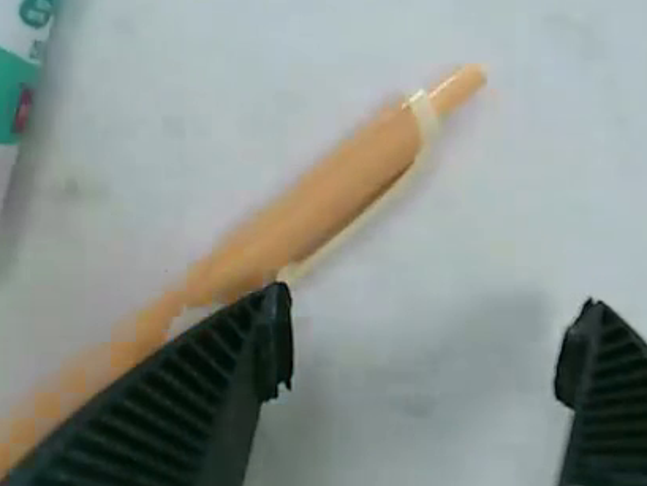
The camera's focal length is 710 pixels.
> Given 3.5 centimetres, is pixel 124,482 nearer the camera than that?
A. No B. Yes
A
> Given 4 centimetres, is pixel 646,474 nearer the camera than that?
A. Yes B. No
B
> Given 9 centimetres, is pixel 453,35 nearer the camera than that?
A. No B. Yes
A
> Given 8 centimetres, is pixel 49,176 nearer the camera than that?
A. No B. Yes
A
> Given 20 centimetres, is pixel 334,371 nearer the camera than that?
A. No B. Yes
B
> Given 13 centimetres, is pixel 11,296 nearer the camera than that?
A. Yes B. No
B
